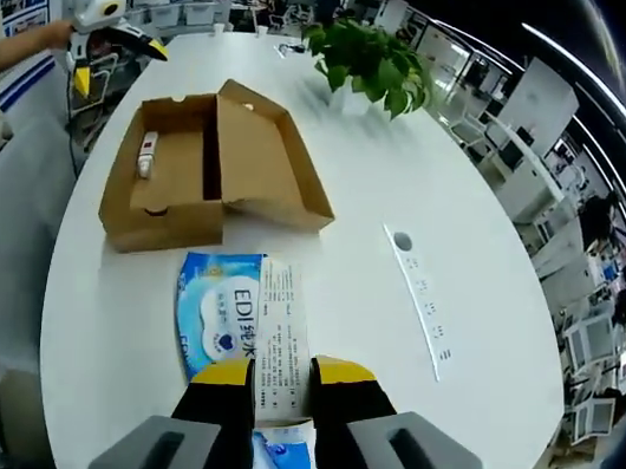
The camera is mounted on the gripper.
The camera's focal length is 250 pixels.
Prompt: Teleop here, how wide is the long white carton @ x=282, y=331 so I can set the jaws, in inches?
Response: 1.0

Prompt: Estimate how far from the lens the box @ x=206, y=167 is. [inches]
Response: 16.1

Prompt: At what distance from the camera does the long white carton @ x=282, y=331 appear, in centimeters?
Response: 12.4

